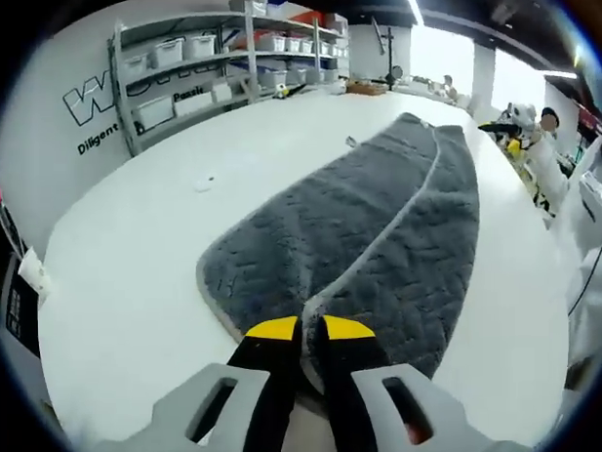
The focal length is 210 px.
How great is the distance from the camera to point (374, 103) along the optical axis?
0.809m

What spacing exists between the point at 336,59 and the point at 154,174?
504.2 cm

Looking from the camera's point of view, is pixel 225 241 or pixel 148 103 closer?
pixel 225 241

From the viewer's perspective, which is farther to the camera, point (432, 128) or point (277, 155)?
point (432, 128)

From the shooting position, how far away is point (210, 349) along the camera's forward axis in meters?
0.125

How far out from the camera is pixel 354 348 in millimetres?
78

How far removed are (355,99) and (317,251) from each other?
3.452ft

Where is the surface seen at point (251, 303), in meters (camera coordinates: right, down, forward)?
(-0.039, 0.059, 0.149)

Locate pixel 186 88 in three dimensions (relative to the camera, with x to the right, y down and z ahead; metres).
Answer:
(-1.429, -1.696, 1.851)

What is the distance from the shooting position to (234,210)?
24.7 centimetres

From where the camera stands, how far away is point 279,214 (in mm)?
225

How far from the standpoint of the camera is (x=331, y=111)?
2.135ft

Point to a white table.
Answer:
(118, 285)

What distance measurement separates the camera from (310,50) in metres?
2.540

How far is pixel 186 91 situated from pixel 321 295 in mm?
2830

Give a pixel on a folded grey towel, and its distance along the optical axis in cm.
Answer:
[381,226], 19.5 cm

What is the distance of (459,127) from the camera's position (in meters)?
0.426

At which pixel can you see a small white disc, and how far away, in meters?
(203, 183), 0.313 meters

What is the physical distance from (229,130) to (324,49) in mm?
3704

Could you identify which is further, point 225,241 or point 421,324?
point 225,241
